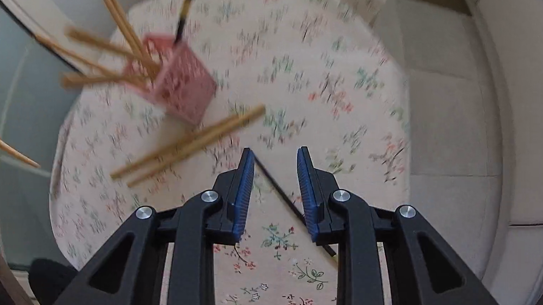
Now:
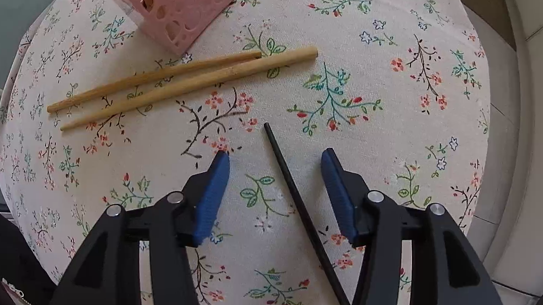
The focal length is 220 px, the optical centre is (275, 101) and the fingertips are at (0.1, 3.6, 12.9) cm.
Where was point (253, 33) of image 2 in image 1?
[231, 103]
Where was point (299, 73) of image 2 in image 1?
[258, 119]
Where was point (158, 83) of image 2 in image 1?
[189, 142]
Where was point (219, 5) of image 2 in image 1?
[210, 92]
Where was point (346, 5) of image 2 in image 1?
[278, 70]
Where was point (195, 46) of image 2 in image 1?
[203, 118]
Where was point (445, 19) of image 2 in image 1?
[350, 48]
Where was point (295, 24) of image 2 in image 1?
[252, 92]
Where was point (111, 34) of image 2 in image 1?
[147, 118]
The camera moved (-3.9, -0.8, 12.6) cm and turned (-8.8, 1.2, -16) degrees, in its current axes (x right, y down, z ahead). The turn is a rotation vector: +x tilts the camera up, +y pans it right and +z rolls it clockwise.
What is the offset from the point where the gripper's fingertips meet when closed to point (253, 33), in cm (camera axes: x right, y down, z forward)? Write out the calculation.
In image 1: (231, 103)
Lens distortion: too large to triangulate
Estimated depth: about 14.4 cm
Right of the camera: about -1.5 cm
Down from the camera: about -4.6 cm
From the fingertips = (right, down, depth) - fingertips = (-1.5, -4.6, 14.4) - (0.1, 3.6, 12.9) = (-1.6, -8.2, 1.5) cm
Between the fingers? no
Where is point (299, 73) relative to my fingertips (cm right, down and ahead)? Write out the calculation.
In image 1: (258, 119)
Lens distortion: small
Without the rotation = (258, 119) rotated by (8.8, -1.2, 16) degrees = (254, 80)
Parallax in x = 254 - 299 = -45 px
Pixels from centre = 254 - 275 = -21 px
Depth = (focal length * move right - pixels from centre * move ahead) / parallax = (220 * (-3.9) - (-21) * 12.6) / (-45) = (-858 - (-264.6)) / (-45) = -593.4 / (-45) = 13.2 cm
Right of the camera = (x - centre x) * depth / focal length = (299 - 275) * 13.2 / 220 = 1.4 cm
Down from the camera = (y - centre y) * depth / focal length = (73 - 101) * 13.2 / 220 = -1.7 cm
From the fingertips = (right, down, depth) - fingertips = (1.4, -1.7, 13.2) - (0.1, 3.6, 12.9) = (1.3, -5.3, 0.3) cm
Between the fingers? no
